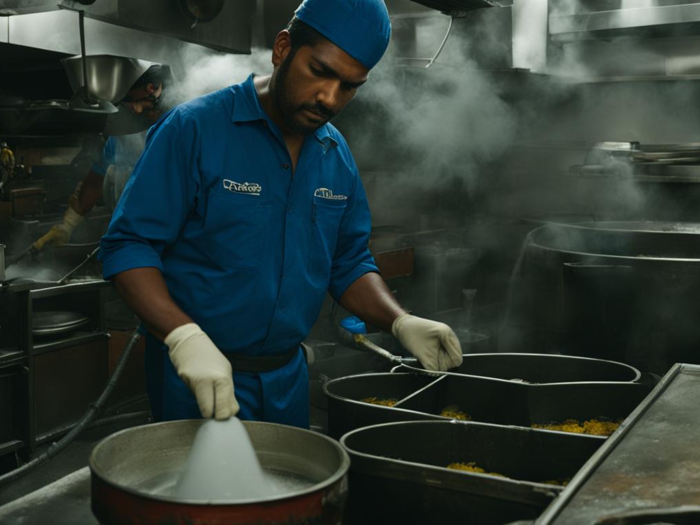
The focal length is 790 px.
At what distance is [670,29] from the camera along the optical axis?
6060 millimetres

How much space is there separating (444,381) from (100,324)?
255 cm

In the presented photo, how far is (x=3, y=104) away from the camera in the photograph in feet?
13.3

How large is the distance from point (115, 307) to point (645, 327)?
2.83 meters

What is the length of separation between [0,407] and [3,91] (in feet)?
5.70

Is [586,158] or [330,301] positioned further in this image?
[586,158]

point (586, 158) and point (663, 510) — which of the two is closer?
point (663, 510)

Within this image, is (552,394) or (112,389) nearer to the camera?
(552,394)

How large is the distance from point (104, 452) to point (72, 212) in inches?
129

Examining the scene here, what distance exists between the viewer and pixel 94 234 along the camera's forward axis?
15.1 feet

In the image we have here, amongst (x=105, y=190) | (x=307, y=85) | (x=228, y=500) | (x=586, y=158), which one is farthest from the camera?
(x=586, y=158)

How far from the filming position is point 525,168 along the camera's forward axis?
6.82 metres

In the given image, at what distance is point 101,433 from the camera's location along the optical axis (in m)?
3.97

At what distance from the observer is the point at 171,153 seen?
1780 mm

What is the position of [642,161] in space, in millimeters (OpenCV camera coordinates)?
(2127, -735, 5853)

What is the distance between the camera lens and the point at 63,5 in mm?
2875

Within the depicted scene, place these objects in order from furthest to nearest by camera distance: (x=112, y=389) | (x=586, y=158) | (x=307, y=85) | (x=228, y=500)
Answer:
(x=586, y=158), (x=112, y=389), (x=307, y=85), (x=228, y=500)

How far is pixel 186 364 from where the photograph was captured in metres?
1.50

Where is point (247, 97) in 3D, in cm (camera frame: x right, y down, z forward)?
(-25, -40, 190)

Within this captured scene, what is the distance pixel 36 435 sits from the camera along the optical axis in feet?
11.7

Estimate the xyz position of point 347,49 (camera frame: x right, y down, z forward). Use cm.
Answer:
(-1, -46, 171)

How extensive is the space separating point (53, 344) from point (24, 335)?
241 millimetres

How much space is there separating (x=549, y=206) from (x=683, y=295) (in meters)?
3.89
